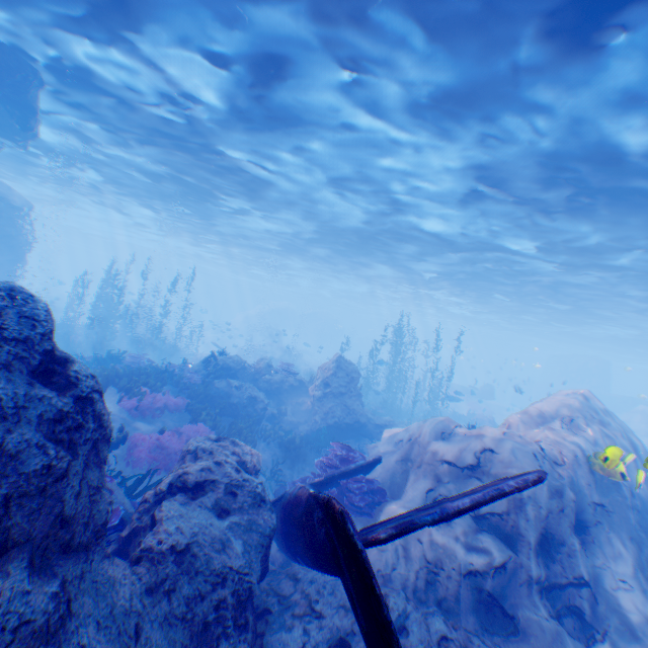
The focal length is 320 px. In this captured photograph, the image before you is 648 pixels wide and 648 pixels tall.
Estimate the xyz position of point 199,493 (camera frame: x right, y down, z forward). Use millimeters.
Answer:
(-2123, 2903, 5547)

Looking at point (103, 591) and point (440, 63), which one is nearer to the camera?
point (103, 591)

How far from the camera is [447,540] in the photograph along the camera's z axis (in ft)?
21.1

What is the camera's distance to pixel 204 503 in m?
5.29

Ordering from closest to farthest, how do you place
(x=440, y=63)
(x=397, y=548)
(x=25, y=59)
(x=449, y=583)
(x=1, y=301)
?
1. (x=1, y=301)
2. (x=449, y=583)
3. (x=397, y=548)
4. (x=440, y=63)
5. (x=25, y=59)

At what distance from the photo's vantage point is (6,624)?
2.53 metres

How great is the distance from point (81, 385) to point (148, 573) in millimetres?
2470

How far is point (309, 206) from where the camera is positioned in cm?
1920

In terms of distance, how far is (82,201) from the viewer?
31391mm

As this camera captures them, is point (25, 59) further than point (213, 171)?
No

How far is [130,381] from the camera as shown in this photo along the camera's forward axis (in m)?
12.4

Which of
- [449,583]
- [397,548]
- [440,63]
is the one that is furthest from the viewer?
[440,63]

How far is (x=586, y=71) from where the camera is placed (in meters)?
7.43

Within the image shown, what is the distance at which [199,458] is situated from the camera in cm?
677

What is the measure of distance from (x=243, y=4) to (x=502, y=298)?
3021 cm

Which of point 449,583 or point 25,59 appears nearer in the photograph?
point 449,583

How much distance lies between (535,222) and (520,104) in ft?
25.2

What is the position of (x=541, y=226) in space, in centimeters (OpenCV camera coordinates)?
(1015, -457, 1515)

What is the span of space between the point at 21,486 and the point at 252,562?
10.8 feet

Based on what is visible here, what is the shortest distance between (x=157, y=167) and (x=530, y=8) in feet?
61.2

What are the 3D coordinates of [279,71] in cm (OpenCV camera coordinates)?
(-129, -743, 952)

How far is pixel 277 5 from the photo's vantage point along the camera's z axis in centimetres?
757

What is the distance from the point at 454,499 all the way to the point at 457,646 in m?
2.72
